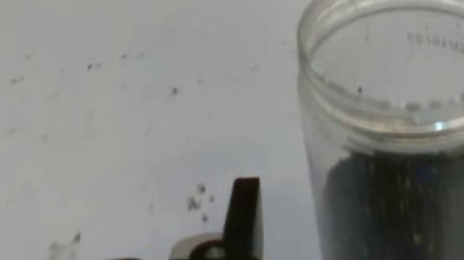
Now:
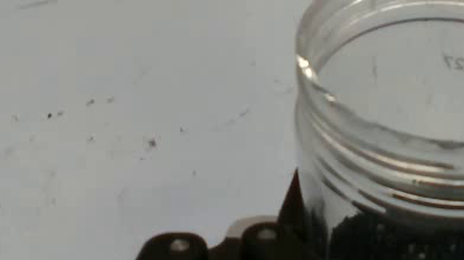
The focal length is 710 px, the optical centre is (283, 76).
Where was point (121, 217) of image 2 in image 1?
[149, 148]
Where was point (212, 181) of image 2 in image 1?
[224, 123]
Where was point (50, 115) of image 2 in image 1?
[89, 67]
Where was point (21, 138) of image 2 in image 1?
[66, 84]
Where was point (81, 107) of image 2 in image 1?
[117, 61]
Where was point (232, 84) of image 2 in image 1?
[245, 44]
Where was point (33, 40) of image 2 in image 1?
[76, 4]
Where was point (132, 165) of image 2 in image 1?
[158, 108]
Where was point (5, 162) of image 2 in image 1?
[53, 104]
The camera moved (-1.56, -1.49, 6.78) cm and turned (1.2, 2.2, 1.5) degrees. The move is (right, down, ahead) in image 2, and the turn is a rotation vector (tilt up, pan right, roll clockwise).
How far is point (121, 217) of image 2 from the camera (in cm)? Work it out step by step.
Same point in image 1: (149, 148)
Lens distortion: small
Corrected for the turn = (149, 148) rotated by (-1.2, -2.2, -1.5) degrees = (122, 168)
Shift in y = 168 - 217 = -49 px
Pixels from centre = 168 - 76 = 92 px
Depth = (focal length · move down - pixels from centre · move ahead) / shift = (710 · (-1.49) - 92 · 6.78) / (-49) = (-1057.9 - 623.76) / (-49) = -1681.66 / (-49) = 34.3 cm
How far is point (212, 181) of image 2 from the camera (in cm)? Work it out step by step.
Same point in image 1: (224, 123)
Lens distortion: small
Corrected for the turn = (224, 123) rotated by (-1.2, -2.2, -1.5) degrees = (198, 140)
Shift in y = 140 - 181 = -41 px
Pixels from centre = 140 - 76 = 64 px
Depth = (focal length · move down - pixels from centre · move ahead) / shift = (710 · (-1.49) - 64 · 6.78) / (-41) = (-1057.9 - 433.92) / (-41) = -1491.82 / (-41) = 36.4 cm
